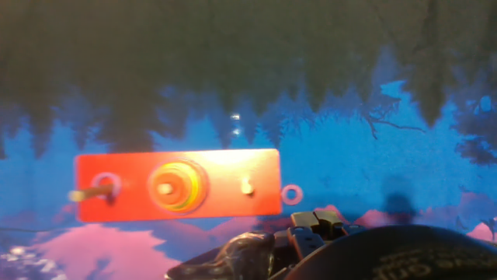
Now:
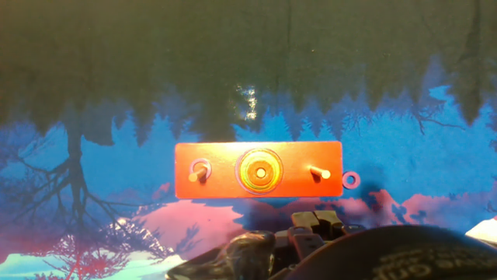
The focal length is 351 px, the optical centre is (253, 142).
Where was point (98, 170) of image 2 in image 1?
out of view
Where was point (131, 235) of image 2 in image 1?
[30, 267]
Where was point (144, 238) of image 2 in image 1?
[45, 270]
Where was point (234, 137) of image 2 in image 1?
[151, 146]
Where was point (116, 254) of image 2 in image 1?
out of view
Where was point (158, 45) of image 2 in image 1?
[60, 40]
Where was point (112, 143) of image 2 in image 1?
[5, 156]
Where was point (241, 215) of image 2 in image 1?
[163, 240]
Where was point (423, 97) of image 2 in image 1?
[374, 95]
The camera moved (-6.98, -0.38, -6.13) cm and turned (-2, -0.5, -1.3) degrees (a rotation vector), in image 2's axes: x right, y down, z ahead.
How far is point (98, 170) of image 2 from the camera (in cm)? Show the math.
Same point in image 1: out of view, so can't triangulate
Depth by eye ≈ 38.2 cm
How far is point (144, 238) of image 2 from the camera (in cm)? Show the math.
Same point in image 1: (45, 270)
Lens distortion: small
With the camera's turn undone = (45, 270) rotated by (2, 0.5, 1.3) degrees = (49, 251)
Parallax in x = 49 - 144 = -95 px
Pixels from centre = 49 - 253 = -204 px
Depth = (focal length × move right - pixels from centre × move ahead) / parallax = (351 × (-6.98) - (-204) × (-6.13)) / (-95) = (-2449.98 - 1250.52) / (-95) = -3700.5 / (-95) = 39.0 cm
